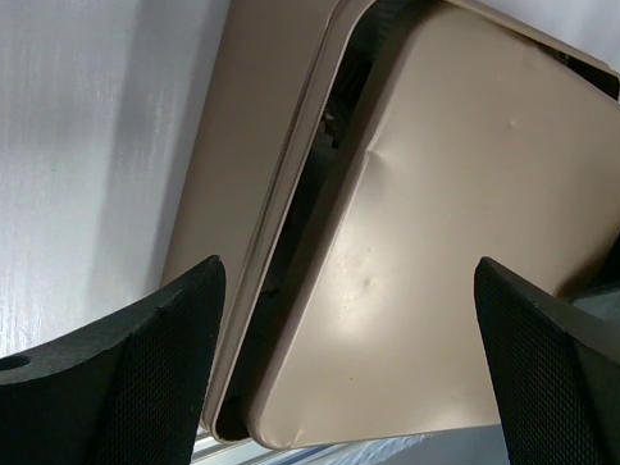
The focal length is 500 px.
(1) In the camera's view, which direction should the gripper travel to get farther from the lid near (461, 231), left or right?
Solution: Left
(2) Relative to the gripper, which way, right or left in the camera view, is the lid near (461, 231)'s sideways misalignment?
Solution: Right
